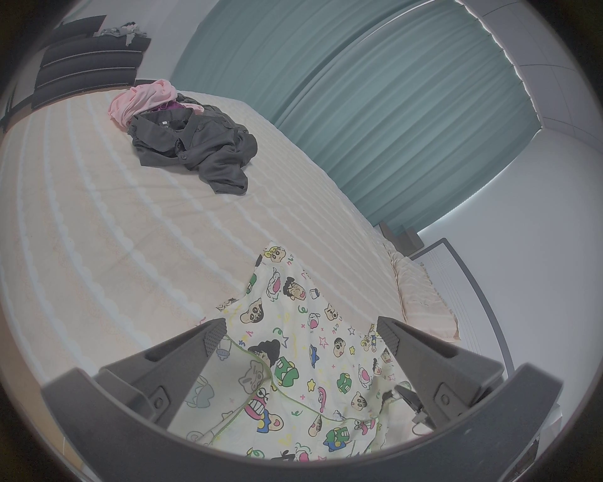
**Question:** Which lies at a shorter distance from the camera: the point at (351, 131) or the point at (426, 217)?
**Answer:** point at (351, 131)

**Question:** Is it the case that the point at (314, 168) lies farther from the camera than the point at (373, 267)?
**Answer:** yes

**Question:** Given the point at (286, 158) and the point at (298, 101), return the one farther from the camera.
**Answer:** point at (298, 101)

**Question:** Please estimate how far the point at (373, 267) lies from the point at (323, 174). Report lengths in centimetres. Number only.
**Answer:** 71

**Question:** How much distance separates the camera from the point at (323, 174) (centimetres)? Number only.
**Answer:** 108

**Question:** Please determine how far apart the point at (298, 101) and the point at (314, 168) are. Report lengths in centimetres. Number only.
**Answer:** 68

